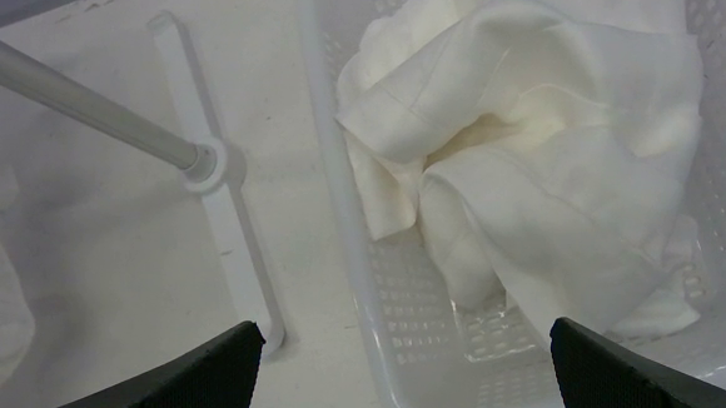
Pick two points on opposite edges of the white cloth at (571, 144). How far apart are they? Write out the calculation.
Physical size ≈ 20.0 cm
Edge pixels: (348, 144), (696, 144)
Apparent size = 696 − 348 = 348 px
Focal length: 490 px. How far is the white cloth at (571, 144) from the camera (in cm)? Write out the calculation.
Distance from the camera = focal length × physical size / apparent size = 490 × 20.0 / 348 = 28.2 cm
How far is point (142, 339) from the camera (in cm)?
45.6
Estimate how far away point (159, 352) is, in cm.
44.8
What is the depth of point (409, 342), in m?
0.312
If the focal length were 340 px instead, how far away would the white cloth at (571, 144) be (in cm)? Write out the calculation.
Distance from the camera = focal length × physical size / apparent size = 340 × 20.0 / 348 = 19.5 cm
